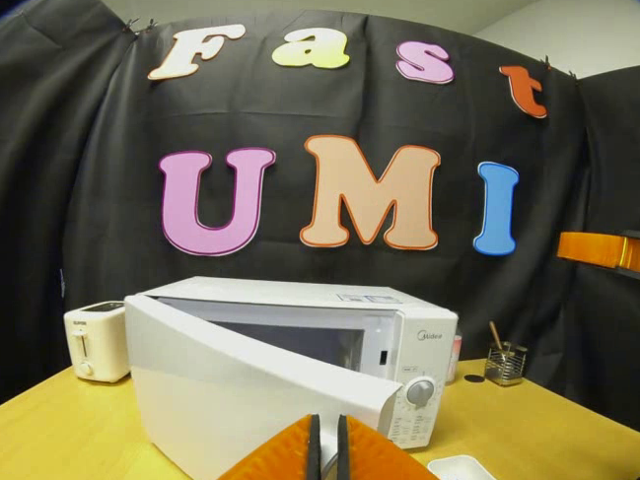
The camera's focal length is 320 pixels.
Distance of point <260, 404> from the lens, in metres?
0.152m.
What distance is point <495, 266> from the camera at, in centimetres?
76.0cm.
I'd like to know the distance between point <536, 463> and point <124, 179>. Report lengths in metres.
1.102m.
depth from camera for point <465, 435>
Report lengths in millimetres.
372mm.
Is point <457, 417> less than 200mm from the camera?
No.
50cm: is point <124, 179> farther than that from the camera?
Yes.
